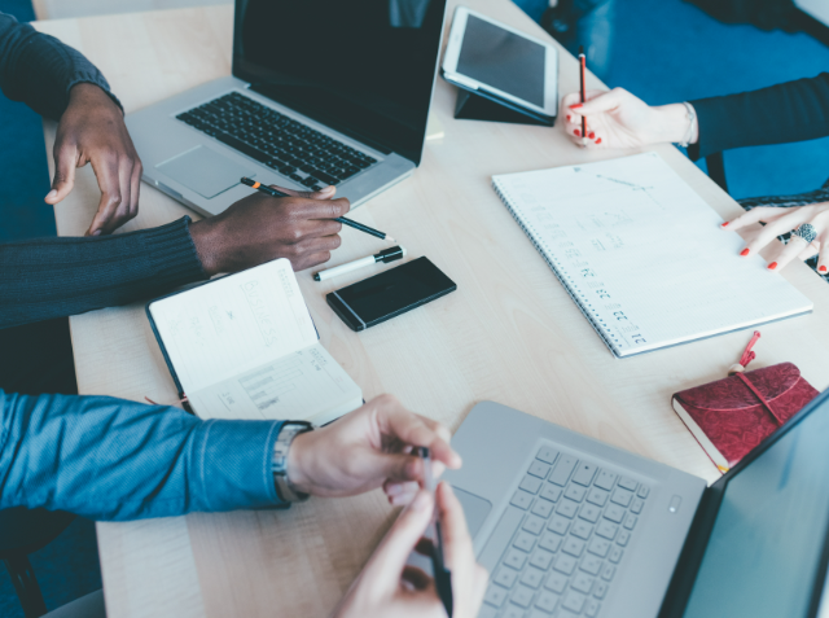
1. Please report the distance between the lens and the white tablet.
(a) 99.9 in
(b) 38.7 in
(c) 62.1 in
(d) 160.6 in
(b) 38.7 in
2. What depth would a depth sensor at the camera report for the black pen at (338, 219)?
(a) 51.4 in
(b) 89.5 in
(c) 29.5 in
(c) 29.5 in
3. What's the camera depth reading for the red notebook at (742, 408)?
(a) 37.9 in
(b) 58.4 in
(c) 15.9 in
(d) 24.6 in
(d) 24.6 in
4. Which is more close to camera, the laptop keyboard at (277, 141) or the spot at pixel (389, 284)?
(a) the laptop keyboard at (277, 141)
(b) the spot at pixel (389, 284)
(b) the spot at pixel (389, 284)
